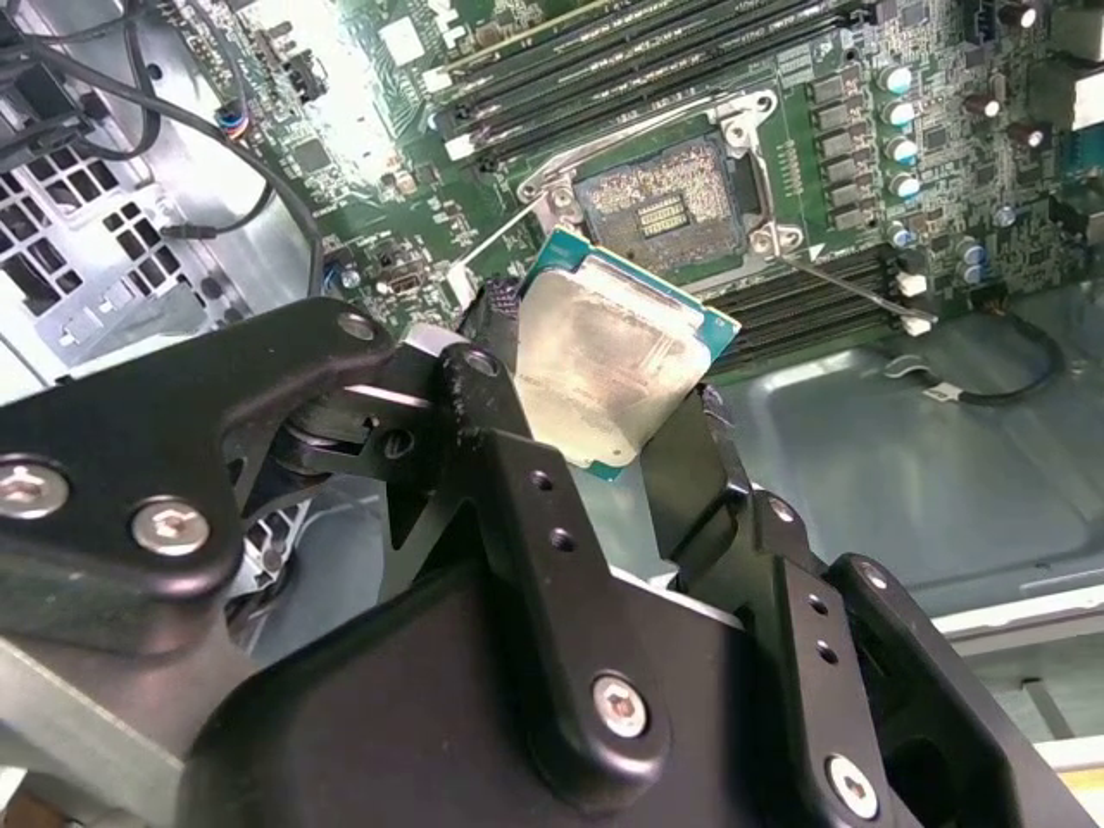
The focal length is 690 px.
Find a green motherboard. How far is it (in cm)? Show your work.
Position in the image: (718, 138)
Edges: (301, 189), (1091, 189)
Apparent size = 1091 - 301 = 790 px
True size ~ 30.9 cm
Distance = focal length * true size / apparent size = 690 * 30.9 / 790 = 27.0 cm
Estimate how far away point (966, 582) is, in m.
0.209
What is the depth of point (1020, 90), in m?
0.245
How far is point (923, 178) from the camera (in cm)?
26.5
